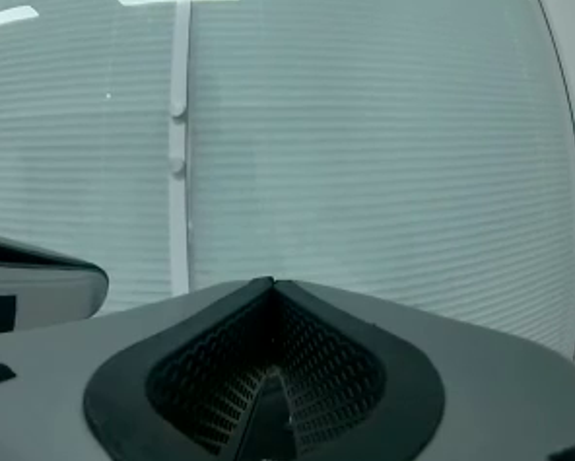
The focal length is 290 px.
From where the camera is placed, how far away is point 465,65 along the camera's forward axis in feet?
1.860

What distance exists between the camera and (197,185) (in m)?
0.525

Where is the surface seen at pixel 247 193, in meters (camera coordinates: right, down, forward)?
(-0.074, -0.066, 0.541)

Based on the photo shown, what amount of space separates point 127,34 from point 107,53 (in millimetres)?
58

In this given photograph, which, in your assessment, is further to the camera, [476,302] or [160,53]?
[476,302]

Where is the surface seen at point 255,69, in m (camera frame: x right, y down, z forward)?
(-0.062, -0.308, 0.506)

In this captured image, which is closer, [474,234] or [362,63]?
[362,63]

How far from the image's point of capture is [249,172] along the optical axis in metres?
0.536

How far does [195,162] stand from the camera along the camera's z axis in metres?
0.517

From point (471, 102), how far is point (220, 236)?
629 mm

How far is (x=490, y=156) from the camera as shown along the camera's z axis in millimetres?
605

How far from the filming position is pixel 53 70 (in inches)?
17.49

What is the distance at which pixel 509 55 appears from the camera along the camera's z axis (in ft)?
1.904

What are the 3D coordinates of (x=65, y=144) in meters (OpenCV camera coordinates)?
(-0.440, -0.140, 0.476)

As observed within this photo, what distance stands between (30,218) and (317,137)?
0.607 metres

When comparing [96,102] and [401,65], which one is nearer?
[96,102]

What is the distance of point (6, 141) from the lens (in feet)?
1.488

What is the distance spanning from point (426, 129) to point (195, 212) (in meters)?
0.504

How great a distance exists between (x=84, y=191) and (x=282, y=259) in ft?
1.315

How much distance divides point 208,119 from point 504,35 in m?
0.802

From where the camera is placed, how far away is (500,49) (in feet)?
1.885
